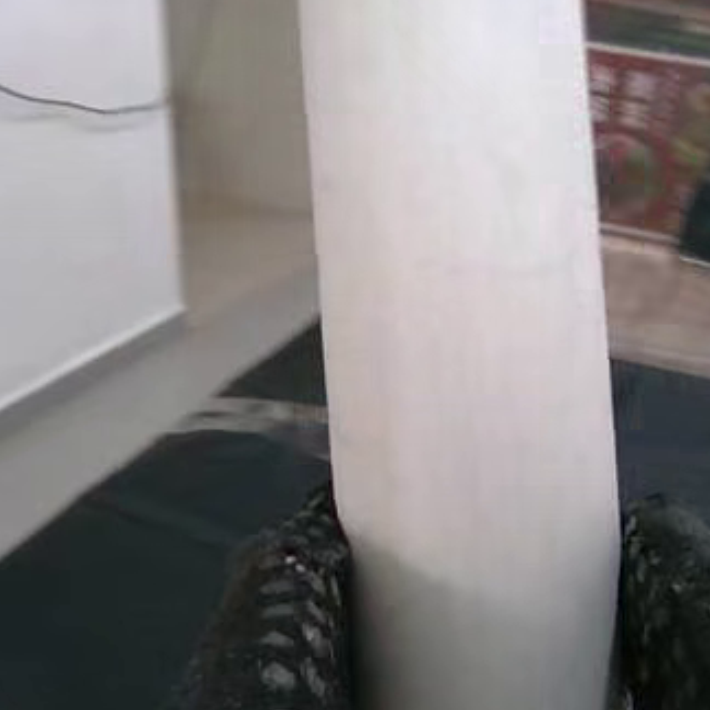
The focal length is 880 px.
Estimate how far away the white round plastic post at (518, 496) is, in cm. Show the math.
Actual span ≈ 2.7 cm
Edge pixels: (340, 509), (615, 489)
Span in pixels = √((615 - 340)² + (509 - 489)²) = 276 px
Depth = focal length × actual span / span in pixels = 880 × 2.7 / 276 = 8.6 cm
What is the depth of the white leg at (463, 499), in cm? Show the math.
Actual span ≈ 2.8 cm
Edge pixels: (338, 509), (616, 489)
Span in pixels = √((616 - 338)² + (509 - 489)²) = 279 px
Depth = focal length × actual span / span in pixels = 880 × 2.8 / 279 = 8.8 cm
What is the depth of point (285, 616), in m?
0.07
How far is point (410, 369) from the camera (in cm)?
8.2
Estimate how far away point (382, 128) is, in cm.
8.0
